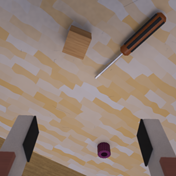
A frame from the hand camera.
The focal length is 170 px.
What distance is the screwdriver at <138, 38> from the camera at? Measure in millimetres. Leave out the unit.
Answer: 231
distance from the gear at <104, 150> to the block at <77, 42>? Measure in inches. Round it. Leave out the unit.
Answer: 9
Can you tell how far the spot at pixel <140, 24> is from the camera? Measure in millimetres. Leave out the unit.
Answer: 238
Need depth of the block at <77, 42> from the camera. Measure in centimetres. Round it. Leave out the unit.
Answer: 22
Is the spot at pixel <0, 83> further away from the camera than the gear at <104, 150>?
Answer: Nope.
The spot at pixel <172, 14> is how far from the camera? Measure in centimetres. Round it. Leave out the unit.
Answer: 23
